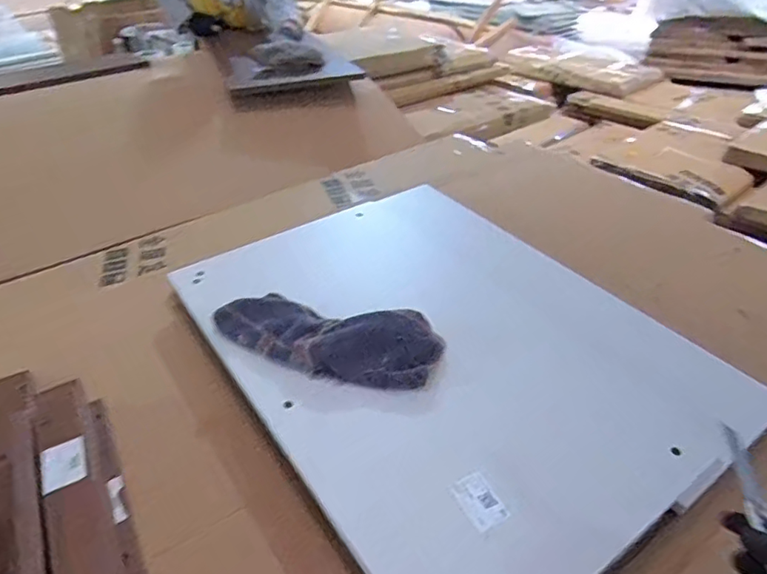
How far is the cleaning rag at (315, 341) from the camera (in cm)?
73.5
